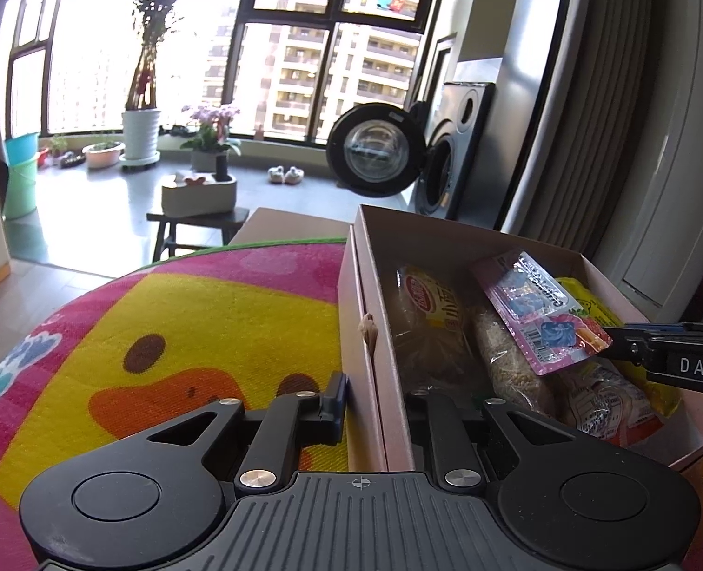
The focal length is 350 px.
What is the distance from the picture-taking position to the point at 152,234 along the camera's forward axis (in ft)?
4.279

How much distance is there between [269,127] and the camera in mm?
2353

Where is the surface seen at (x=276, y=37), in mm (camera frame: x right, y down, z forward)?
(-539, -1765, 1968)

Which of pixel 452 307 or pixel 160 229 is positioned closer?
pixel 452 307

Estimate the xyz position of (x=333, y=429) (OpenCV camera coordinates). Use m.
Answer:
(-0.005, 0.039, 0.088)

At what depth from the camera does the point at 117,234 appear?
1.254 m

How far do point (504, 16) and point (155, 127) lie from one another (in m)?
2.225

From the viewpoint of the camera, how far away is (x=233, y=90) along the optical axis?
7.061ft

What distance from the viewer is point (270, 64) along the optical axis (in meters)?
2.083

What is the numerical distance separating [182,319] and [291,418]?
13.9 centimetres

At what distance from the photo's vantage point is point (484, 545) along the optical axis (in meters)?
0.040

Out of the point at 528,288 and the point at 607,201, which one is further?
the point at 607,201

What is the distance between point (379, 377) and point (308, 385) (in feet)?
0.237

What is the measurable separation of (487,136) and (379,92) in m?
1.536

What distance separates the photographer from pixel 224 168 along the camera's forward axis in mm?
1026

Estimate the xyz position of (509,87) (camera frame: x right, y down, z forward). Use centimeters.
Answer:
(49.5, -63.3, 88.6)

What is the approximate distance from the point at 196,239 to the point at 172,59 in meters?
1.834

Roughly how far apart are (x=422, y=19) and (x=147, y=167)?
2.117 metres

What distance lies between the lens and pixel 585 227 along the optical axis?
0.798 meters

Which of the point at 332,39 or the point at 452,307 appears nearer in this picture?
the point at 452,307

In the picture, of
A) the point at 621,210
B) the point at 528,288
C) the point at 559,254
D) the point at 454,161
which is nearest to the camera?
the point at 528,288

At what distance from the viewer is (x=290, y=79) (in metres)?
2.161

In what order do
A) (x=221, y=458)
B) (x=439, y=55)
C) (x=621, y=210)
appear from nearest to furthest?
(x=221, y=458)
(x=621, y=210)
(x=439, y=55)
